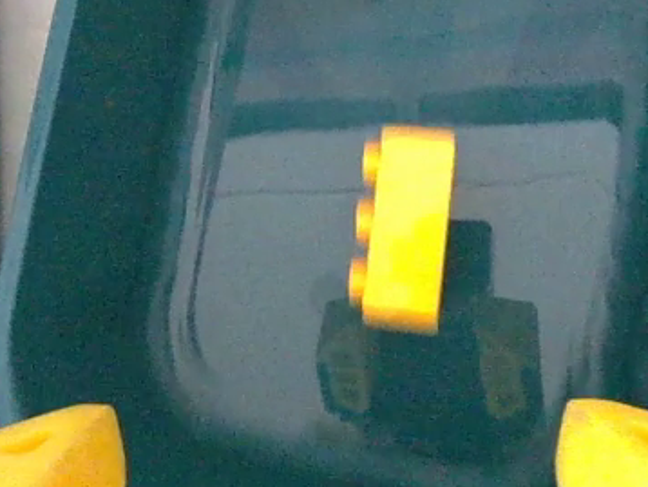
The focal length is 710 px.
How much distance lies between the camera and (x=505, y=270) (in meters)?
0.212

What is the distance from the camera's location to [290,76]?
223 millimetres

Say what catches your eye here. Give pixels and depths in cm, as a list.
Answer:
- yellow-orange brick (406, 227): 19.0 cm

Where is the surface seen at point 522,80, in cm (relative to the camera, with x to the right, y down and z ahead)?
(6.0, -5.0, 21.2)

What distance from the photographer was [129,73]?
7.84 inches

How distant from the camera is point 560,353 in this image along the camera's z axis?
20.9 cm

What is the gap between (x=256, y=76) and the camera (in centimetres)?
22.5

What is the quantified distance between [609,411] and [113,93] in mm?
154

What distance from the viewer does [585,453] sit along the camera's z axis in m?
0.087

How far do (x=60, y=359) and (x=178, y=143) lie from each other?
3.04 inches

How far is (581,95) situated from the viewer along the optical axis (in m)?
0.209

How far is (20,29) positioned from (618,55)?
0.647ft

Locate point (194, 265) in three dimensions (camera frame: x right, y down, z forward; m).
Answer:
(-0.041, 0.006, 0.226)

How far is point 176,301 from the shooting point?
0.226m

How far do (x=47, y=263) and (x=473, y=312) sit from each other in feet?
0.389
